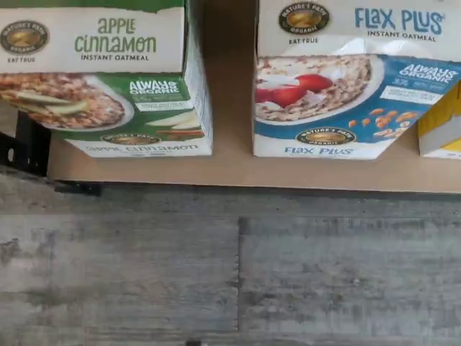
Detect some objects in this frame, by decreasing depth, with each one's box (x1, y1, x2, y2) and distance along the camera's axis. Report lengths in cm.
1. yellow box: [418, 82, 461, 159]; 40.1 cm
2. blue oatmeal box: [254, 0, 461, 159]; 27.7 cm
3. green oatmeal box: [0, 0, 212, 158]; 25.6 cm

